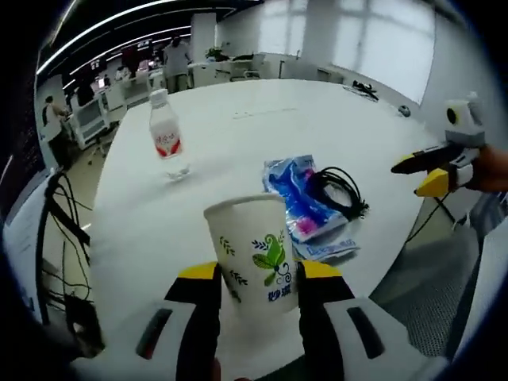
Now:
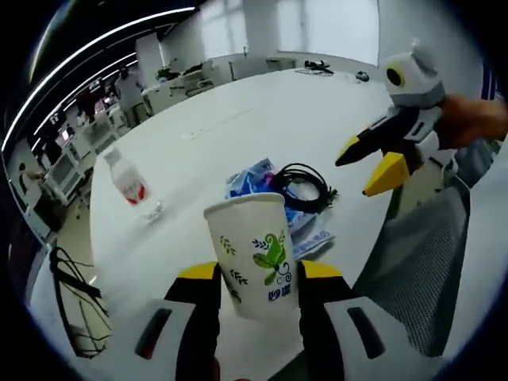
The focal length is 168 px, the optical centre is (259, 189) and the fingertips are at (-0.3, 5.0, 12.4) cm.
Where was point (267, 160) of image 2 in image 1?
[311, 157]
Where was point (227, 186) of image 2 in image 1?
[266, 168]
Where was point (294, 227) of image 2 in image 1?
[327, 226]
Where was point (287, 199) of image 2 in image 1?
[323, 199]
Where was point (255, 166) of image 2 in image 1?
[299, 158]
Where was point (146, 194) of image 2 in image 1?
[179, 150]
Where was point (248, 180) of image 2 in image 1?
[291, 168]
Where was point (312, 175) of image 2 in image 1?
[348, 183]
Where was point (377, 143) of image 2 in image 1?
[425, 164]
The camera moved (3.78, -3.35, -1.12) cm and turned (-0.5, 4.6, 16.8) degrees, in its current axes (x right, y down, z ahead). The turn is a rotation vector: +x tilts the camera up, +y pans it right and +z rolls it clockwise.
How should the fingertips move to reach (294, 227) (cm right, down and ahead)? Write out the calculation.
In image 1: (327, 226)
Lens distortion: too large to triangulate
Estimated depth ≈ 23.9 cm
Right of the camera ≈ 5.1 cm
Down from the camera ≈ 5.6 cm
From the fingertips = (right, down, depth) − fingertips = (5.1, 5.6, 23.9) − (-0.3, 5.0, 12.4) = (5.4, 0.6, 11.5) cm
Between the fingers? no
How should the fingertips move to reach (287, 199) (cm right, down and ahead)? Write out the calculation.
In image 1: (323, 199)
Lens distortion: too large to triangulate
Estimated depth ≈ 28.1 cm
Right of the camera = (x − centre x) × depth ÷ focal length = (287 − 259) × 28.1 ÷ 168 = 4.7 cm
Down from the camera = (y − centre y) × depth ÷ focal length = (199 − 189) × 28.1 ÷ 168 = 1.7 cm
From the fingertips = (right, down, depth) − fingertips = (4.7, 1.7, 28.1) − (-0.3, 5.0, 12.4) = (5.0, -3.3, 15.7) cm
Between the fingers? no
